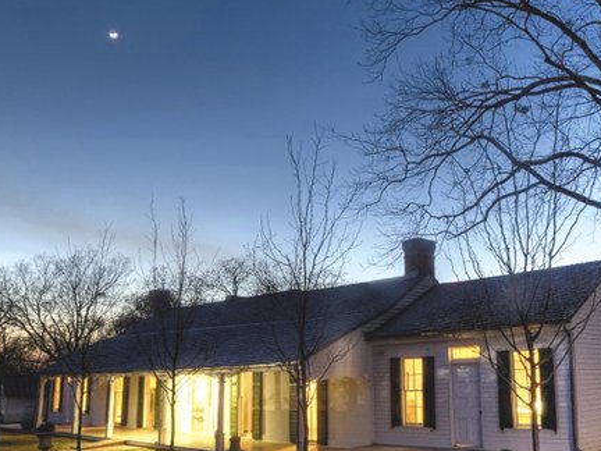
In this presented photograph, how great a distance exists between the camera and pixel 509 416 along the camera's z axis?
553 inches

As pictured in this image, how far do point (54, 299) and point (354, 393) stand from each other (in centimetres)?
2873

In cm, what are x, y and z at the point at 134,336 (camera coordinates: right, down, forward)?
(-707, 481, 2811)

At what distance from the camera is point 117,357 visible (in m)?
25.8

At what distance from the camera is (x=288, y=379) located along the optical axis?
58.9ft

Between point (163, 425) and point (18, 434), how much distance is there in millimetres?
12059

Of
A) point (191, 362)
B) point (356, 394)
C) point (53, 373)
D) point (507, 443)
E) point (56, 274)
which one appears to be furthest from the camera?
point (56, 274)

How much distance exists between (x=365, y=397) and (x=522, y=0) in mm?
11051

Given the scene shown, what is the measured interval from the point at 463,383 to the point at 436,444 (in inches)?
67.3

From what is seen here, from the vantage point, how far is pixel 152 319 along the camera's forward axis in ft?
101

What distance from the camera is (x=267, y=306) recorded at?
24.1 m

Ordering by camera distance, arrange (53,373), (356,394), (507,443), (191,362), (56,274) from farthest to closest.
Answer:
1. (56,274)
2. (53,373)
3. (191,362)
4. (356,394)
5. (507,443)

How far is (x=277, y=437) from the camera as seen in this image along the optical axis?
1822 cm

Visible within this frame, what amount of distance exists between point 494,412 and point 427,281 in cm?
632

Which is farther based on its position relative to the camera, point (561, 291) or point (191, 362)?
point (191, 362)

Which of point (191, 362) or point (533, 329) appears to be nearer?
point (533, 329)

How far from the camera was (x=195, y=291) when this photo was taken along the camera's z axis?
31.2 m

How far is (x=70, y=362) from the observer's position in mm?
26357

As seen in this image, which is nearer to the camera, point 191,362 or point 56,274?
point 191,362

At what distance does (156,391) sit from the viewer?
75.2 feet

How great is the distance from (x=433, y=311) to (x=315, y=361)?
3758mm

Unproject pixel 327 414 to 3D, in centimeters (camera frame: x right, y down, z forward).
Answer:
(80, 516, 1695)

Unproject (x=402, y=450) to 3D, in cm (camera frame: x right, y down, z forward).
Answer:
(261, 565, 1530)
